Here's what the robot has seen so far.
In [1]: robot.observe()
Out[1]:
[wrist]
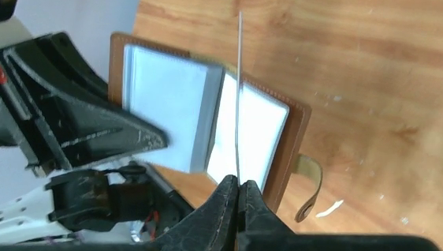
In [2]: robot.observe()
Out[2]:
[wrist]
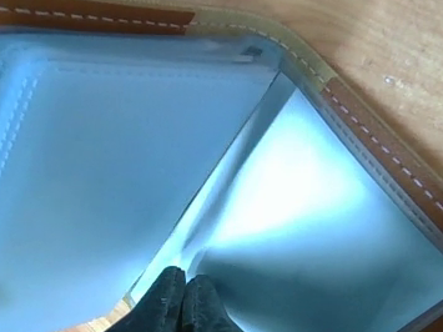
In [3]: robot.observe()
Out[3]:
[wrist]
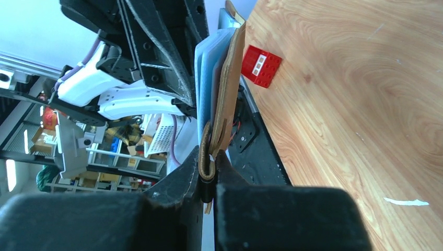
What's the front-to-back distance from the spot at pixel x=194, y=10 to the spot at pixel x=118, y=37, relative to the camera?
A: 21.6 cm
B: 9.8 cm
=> B
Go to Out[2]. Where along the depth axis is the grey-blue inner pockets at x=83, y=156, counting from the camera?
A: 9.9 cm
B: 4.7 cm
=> A
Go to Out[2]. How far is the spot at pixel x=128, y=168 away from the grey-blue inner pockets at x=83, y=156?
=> 1.3 cm.
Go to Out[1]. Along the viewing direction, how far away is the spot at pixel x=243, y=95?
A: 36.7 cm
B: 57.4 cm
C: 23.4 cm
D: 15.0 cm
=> C
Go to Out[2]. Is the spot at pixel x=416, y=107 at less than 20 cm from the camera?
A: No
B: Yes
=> B
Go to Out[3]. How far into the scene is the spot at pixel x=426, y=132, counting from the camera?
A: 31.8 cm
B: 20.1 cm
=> B
